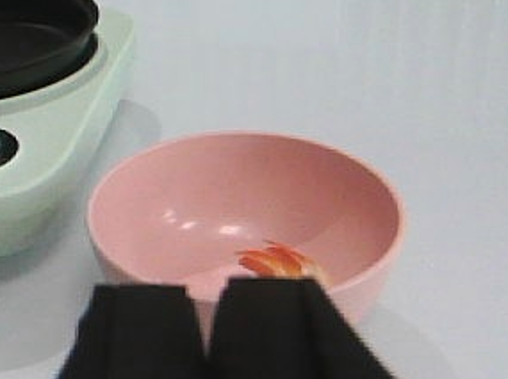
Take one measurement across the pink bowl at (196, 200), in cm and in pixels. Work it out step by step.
Real span ≈ 12.7 cm
Edges: (92, 238), (402, 220)
Span in the image = √((402 − 92)² + (238 − 220)²) = 311 px
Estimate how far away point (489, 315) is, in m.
0.393
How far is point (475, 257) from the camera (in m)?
0.432
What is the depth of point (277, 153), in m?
0.423
